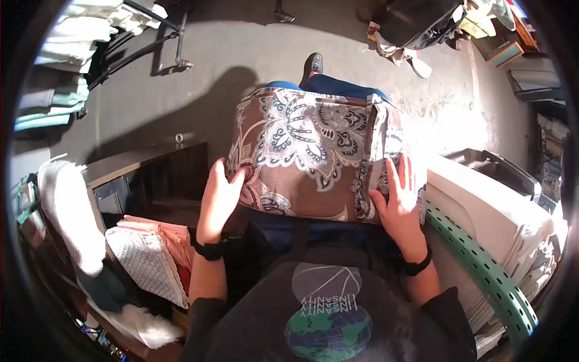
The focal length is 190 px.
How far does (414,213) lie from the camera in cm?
29.6

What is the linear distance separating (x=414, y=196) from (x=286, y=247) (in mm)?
282

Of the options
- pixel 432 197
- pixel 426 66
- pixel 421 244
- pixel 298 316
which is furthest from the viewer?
pixel 426 66

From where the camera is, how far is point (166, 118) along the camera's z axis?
1.063 metres

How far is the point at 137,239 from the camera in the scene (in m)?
0.317

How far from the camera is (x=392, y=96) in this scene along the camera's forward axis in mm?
994

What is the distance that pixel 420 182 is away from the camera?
380 mm

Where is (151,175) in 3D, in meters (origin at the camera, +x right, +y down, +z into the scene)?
(-0.564, -0.008, 0.580)

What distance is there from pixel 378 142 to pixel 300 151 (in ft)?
0.508

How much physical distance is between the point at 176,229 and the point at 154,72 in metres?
1.382

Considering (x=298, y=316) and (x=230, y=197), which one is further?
(x=230, y=197)

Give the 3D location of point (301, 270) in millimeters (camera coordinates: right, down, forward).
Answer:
(15, 161, 293)

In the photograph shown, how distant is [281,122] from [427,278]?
0.441 metres

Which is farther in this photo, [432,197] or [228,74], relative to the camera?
[228,74]

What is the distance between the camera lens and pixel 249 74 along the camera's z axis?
980mm

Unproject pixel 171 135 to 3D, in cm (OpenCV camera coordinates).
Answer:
(-87.3, -30.5, 109.5)

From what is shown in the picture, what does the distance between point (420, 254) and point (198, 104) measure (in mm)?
1311

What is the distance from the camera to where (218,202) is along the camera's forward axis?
1.096 feet

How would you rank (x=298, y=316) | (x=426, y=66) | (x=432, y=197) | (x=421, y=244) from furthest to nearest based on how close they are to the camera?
1. (x=426, y=66)
2. (x=432, y=197)
3. (x=421, y=244)
4. (x=298, y=316)

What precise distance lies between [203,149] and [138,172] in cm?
58.8

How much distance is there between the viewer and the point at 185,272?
36.8 centimetres

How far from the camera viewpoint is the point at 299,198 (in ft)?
1.165
